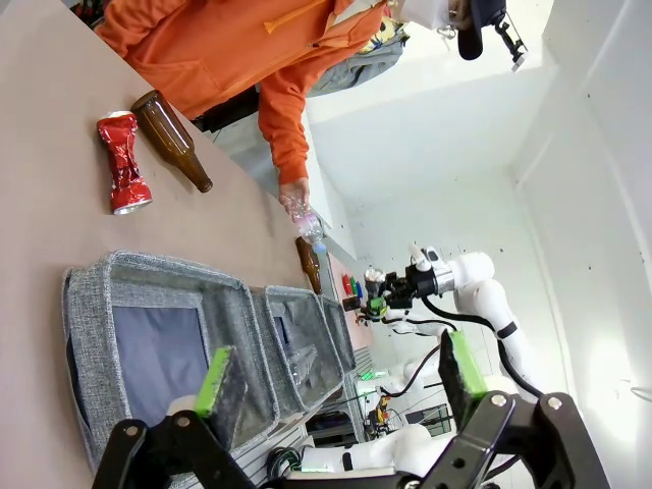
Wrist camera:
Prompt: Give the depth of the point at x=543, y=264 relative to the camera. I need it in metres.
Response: ~2.91 metres

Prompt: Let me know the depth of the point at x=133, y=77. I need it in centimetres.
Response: ~48 centimetres

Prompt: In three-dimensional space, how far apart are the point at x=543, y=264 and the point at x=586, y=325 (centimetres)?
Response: ~72 centimetres

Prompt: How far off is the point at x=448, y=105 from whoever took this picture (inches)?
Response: ~98 inches

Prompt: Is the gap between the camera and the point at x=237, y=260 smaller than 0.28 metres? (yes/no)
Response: no

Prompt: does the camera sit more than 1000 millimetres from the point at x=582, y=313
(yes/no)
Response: yes

